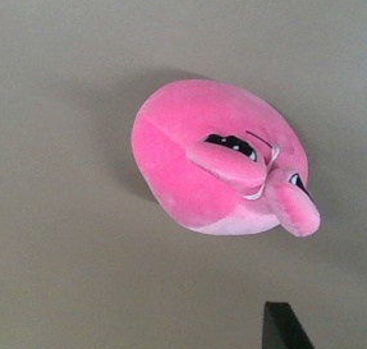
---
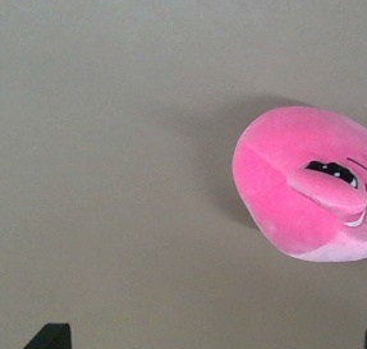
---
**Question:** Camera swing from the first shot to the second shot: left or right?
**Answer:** Left.

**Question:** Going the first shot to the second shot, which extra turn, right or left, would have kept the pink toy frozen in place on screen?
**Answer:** Right.

